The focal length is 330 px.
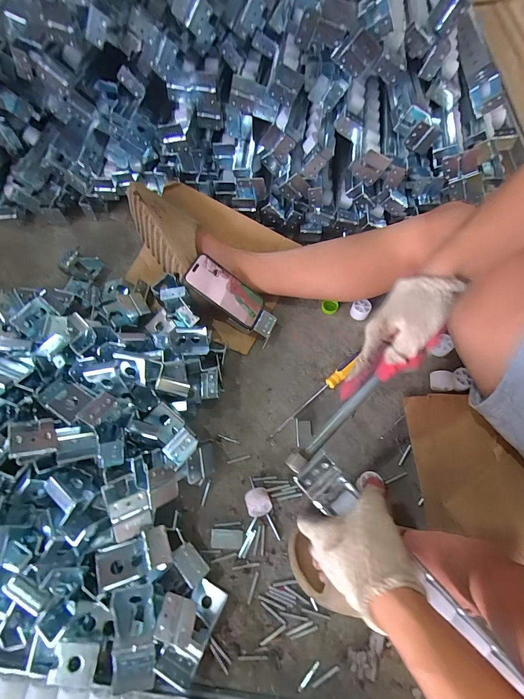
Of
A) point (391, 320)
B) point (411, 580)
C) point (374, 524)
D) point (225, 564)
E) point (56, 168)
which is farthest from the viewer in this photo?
point (56, 168)

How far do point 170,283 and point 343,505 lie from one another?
0.466 meters

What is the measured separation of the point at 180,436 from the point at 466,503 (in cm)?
41.4

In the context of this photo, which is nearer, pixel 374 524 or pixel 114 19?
pixel 374 524

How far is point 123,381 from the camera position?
468 millimetres

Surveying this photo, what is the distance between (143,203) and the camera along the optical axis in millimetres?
552

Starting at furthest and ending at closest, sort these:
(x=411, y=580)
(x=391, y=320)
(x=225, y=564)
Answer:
(x=225, y=564) → (x=391, y=320) → (x=411, y=580)

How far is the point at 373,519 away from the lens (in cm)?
30.6

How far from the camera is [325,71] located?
596 mm

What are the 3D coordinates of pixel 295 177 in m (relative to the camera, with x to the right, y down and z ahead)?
(0.062, -0.318, 0.605)

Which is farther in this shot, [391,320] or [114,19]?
[114,19]

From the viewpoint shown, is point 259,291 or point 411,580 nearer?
point 411,580

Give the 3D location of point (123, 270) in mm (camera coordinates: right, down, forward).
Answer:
(-295, -169, 699)

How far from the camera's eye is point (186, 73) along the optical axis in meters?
0.600

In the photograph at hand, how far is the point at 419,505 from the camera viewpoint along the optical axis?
489 mm

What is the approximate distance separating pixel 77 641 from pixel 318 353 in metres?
0.507

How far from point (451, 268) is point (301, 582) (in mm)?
425

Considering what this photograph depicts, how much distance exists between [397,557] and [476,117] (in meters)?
0.762

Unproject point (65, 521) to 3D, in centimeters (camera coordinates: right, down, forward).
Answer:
(-23.7, 20.8, 39.4)

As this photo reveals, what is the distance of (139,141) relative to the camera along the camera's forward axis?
650mm

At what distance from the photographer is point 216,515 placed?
49.0 centimetres

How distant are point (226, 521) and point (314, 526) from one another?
189 millimetres

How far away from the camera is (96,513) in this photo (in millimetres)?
449
